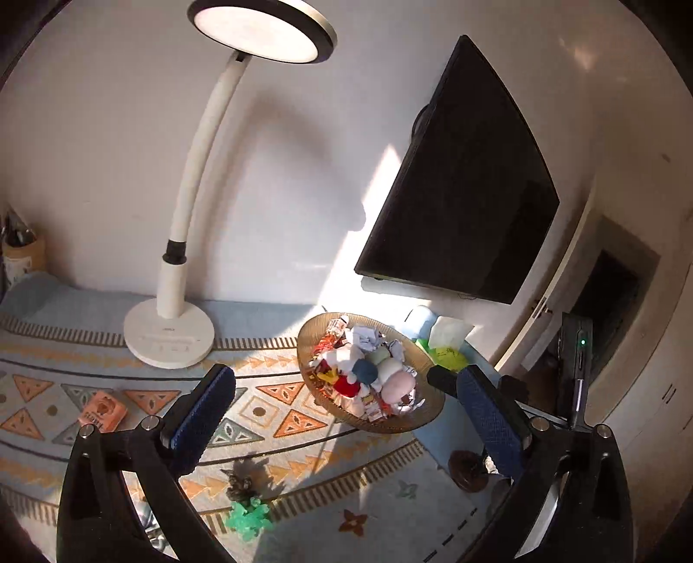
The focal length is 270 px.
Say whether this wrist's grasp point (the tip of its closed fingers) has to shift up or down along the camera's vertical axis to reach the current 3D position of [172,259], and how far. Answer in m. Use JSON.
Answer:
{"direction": "up", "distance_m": 0.079}

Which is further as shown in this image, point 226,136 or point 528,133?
point 528,133

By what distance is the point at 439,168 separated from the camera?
0.442 meters

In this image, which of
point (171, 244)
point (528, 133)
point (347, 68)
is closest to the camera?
point (171, 244)

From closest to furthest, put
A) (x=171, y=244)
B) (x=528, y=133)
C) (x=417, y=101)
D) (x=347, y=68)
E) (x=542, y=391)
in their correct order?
(x=171, y=244) → (x=347, y=68) → (x=417, y=101) → (x=528, y=133) → (x=542, y=391)

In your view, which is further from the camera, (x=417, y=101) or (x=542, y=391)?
(x=542, y=391)

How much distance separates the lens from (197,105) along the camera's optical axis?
0.284 metres

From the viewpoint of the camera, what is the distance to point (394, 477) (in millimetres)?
304

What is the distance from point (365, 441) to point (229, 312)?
1.108ft

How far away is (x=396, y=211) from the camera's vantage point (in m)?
0.452

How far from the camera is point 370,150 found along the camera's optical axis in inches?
18.67

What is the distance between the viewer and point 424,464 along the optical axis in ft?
1.117

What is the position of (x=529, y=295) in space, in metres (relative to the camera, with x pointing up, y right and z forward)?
(-0.043, 1.306, 1.551)

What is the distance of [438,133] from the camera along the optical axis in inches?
15.72

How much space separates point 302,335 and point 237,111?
1.234ft

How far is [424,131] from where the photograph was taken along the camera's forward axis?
1.269 ft

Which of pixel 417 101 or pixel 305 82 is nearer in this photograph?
pixel 305 82

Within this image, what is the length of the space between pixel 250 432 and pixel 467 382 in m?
0.298

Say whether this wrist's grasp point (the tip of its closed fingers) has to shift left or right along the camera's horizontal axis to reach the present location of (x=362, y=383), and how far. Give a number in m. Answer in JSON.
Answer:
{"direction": "right", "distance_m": 0.026}

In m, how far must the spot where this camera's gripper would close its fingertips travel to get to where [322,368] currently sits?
0.245

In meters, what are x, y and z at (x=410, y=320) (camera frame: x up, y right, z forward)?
(-0.095, 0.202, 0.783)

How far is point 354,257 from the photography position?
0.606 meters

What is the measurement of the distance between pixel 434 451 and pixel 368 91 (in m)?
0.652

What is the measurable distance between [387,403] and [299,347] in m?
0.154

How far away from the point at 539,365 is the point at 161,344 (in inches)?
178.09

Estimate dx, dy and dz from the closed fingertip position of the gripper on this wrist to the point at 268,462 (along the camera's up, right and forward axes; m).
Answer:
(-0.175, -0.091, 0.133)

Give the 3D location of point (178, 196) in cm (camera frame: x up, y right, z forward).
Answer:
(12.6, -22.5, 29.6)
